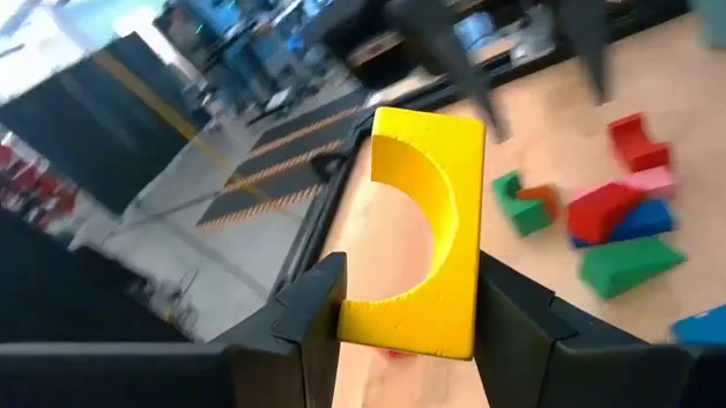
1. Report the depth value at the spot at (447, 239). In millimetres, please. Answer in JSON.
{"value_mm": 91}
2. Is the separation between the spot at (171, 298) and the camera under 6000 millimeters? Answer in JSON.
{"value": true}
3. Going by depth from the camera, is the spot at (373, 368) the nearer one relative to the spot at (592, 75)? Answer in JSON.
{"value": false}
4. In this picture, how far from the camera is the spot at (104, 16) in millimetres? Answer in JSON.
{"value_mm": 3806}
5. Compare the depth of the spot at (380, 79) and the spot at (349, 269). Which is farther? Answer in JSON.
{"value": "spot at (349, 269)"}
